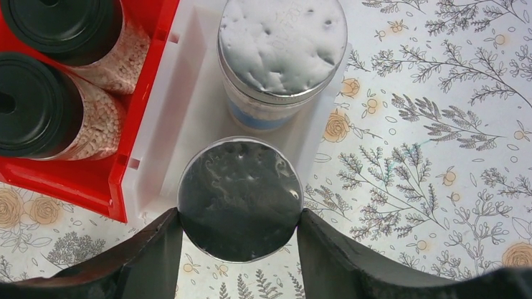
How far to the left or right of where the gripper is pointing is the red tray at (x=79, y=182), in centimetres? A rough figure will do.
13cm to the left.
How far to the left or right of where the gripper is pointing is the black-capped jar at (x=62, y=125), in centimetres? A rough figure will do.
11cm to the left.
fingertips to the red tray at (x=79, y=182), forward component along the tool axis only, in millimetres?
75mm.
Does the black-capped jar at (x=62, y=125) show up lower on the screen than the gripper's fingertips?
No.
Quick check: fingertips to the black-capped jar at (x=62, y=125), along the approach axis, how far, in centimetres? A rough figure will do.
6cm.
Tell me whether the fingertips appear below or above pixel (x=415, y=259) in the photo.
Above.
